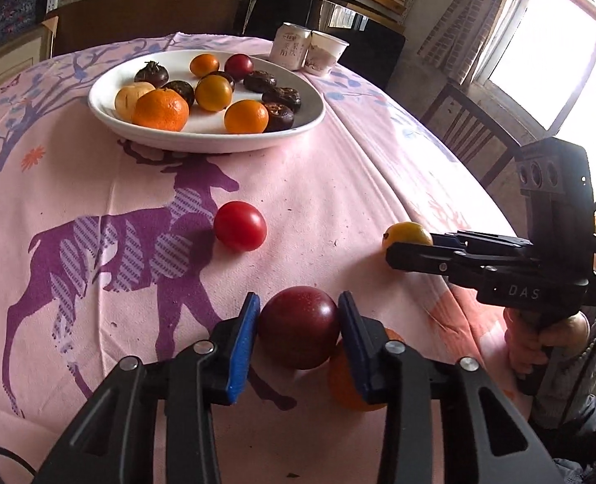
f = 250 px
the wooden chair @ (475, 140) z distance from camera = 28 inches
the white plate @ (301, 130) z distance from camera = 8 inches
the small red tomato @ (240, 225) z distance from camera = 5 inches
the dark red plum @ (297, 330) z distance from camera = 4 inches
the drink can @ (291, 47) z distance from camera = 14 inches
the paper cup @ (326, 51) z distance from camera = 14 inches
